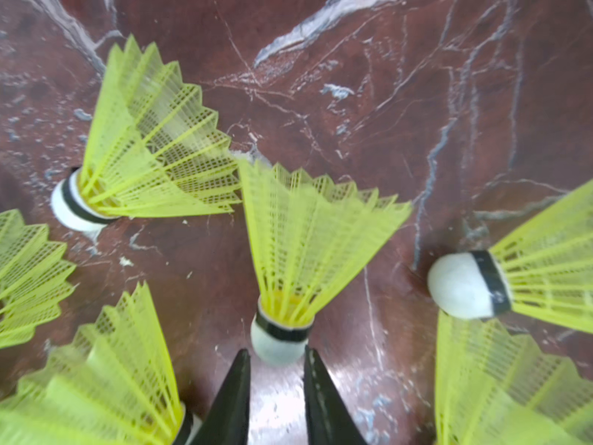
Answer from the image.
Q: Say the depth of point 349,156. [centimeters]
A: Roughly 13.0 centimetres.
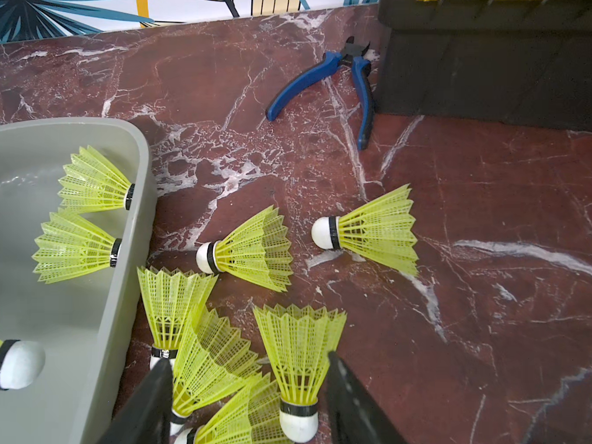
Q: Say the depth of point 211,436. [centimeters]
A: Roughly 18.4 centimetres.
